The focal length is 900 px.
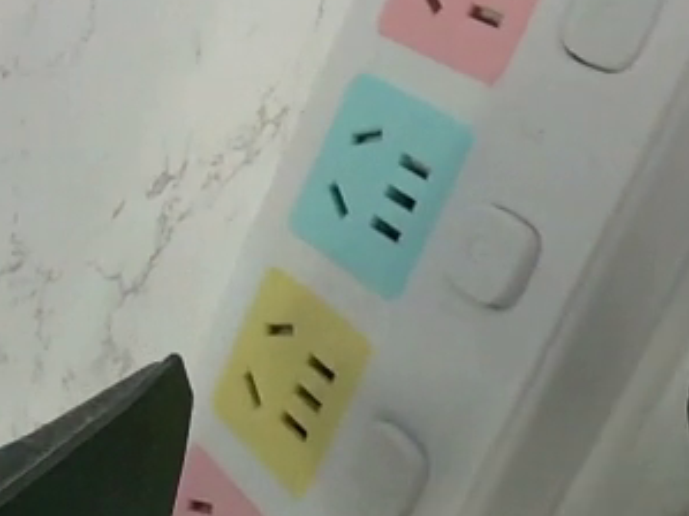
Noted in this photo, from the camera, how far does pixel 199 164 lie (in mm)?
257

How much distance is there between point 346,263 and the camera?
0.553ft

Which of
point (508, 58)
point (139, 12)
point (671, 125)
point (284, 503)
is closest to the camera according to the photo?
point (671, 125)

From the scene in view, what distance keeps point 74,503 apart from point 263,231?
0.281ft

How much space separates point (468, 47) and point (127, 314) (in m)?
0.153

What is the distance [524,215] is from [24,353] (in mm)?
219

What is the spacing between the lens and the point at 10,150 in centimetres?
33.9

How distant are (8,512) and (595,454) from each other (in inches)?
4.09

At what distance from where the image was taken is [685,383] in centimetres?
15.0

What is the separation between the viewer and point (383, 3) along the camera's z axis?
0.561 ft

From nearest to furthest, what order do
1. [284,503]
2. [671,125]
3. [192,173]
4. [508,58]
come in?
1. [671,125]
2. [508,58]
3. [284,503]
4. [192,173]

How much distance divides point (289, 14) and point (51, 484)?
0.535ft

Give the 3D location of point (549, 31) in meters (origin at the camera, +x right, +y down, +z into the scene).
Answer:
(0.033, -0.037, 0.144)

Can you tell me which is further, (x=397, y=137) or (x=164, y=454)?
(x=397, y=137)

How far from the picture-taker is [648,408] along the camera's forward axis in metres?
0.154

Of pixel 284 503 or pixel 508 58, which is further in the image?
pixel 284 503

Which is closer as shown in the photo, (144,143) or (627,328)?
(627,328)

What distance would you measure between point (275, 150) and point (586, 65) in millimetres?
112

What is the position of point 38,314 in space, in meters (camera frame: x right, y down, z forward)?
(-0.099, 0.019, 0.308)

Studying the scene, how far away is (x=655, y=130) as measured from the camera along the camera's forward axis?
12.9 centimetres

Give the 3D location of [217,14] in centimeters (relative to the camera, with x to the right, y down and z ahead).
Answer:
(-3.5, -6.9, 26.2)

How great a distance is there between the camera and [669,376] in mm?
152

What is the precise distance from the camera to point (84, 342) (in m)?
0.286
